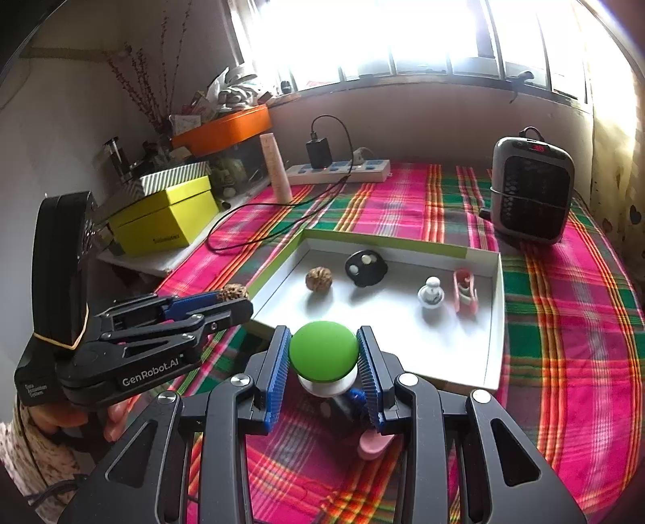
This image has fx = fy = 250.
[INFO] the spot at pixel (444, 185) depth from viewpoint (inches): 16.1
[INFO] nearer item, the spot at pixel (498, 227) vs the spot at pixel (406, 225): spot at pixel (498, 227)
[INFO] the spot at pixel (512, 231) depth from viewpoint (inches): 9.8
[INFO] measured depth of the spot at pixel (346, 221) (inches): 14.7
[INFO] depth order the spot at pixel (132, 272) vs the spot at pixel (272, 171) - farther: spot at pixel (132, 272)
